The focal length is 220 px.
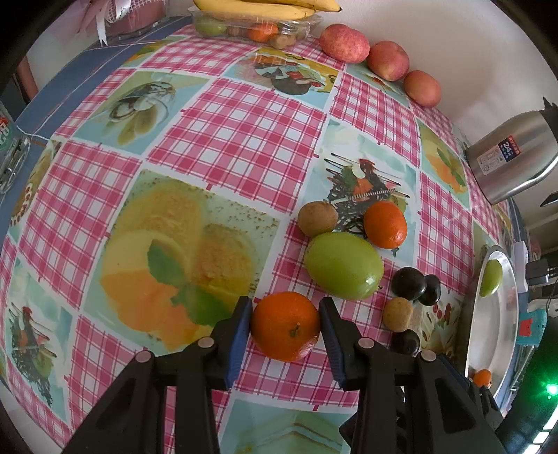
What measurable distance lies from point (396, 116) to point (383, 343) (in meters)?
0.266

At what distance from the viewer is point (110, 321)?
0.102 m

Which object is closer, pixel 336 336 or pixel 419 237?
pixel 336 336

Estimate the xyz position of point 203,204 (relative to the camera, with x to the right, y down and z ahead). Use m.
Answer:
(-0.054, -0.028, 0.136)

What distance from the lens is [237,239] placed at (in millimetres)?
137

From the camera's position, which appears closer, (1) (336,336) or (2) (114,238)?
(1) (336,336)

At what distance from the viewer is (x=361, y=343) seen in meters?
0.075

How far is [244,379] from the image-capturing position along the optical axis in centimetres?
11.6

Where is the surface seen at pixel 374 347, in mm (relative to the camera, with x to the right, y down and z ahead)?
(36, 40, 72)

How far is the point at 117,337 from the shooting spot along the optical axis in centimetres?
10.1

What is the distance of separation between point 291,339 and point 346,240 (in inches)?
2.45

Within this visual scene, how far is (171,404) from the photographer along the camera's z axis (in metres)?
0.096

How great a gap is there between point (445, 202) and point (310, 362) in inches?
9.34

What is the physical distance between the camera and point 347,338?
81mm

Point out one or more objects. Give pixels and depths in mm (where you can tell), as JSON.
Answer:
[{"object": "small tan fruit", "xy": [398, 313], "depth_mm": 132}, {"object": "checked tablecloth", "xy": [230, 132], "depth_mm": 155}, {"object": "large green fruit", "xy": [344, 266], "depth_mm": 114}, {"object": "tangerine", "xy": [285, 326], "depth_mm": 100}, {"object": "steel kettle", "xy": [513, 157]}, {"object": "steel tray", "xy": [502, 335]}]

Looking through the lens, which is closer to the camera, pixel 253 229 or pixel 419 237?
pixel 253 229

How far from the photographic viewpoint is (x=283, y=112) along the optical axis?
0.565 feet

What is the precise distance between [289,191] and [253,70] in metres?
0.162
